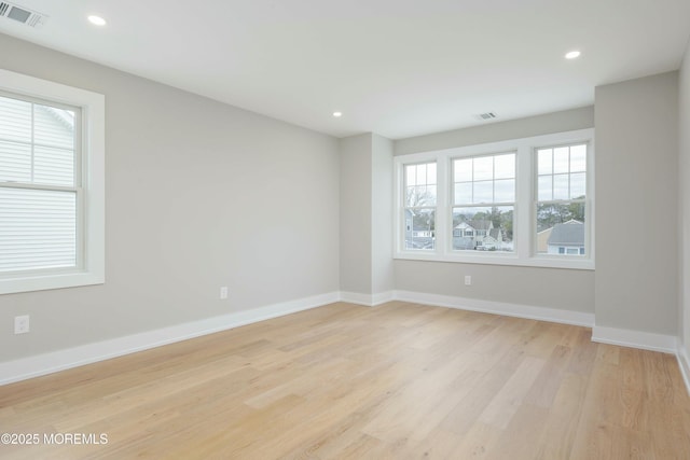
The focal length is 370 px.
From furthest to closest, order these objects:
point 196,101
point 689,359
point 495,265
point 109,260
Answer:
point 495,265
point 196,101
point 109,260
point 689,359

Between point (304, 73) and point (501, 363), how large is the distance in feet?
10.1

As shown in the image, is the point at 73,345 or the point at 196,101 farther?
the point at 196,101

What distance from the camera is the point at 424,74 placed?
344cm

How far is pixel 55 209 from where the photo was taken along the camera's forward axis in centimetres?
302

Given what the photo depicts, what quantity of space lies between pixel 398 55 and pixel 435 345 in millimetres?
2661

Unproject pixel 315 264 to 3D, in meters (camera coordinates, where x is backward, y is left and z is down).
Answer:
(-5.41, 0.43, 0.50)

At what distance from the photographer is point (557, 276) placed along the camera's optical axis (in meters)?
4.51

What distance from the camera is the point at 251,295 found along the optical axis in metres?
4.48

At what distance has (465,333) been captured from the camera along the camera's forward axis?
4.01 metres

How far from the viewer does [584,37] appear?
2760 mm

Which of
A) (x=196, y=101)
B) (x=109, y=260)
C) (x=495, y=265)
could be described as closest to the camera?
(x=109, y=260)

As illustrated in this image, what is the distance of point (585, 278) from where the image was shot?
433 cm

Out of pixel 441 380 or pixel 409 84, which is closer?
pixel 441 380

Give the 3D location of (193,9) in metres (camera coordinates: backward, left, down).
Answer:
(-2.41, 0.98, -1.44)

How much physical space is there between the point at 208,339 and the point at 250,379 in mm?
1205

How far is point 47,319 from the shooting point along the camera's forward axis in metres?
2.91

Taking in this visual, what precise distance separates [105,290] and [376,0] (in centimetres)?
314

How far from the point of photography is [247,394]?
2.53 m

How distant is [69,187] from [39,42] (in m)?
1.11

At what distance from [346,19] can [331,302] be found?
3989 millimetres

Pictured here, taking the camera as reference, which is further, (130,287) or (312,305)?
(312,305)

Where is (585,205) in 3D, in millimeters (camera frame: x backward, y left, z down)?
(-4406, -2862, -295)
